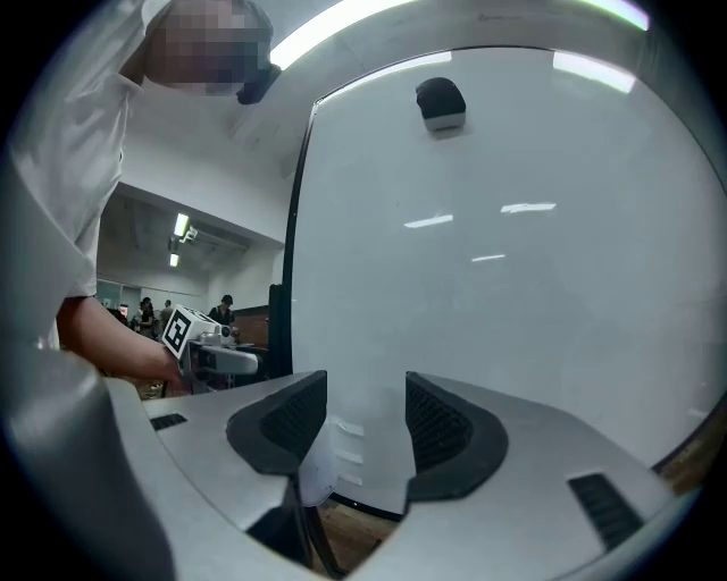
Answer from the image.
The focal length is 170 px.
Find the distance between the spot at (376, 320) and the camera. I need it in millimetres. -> 160
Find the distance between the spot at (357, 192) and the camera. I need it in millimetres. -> 195
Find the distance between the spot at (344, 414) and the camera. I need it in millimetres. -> 157
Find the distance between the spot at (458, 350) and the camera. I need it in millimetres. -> 126
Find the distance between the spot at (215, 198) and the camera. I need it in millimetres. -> 1292
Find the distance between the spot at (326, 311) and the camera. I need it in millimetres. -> 188
